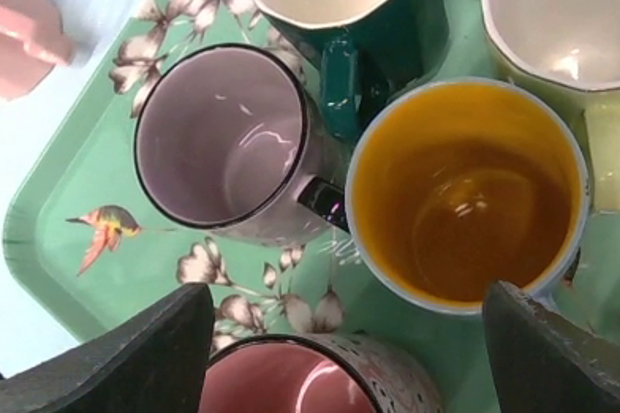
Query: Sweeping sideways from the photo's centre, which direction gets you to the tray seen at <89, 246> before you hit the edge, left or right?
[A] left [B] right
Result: A
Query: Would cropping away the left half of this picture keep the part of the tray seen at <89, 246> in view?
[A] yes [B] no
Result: B
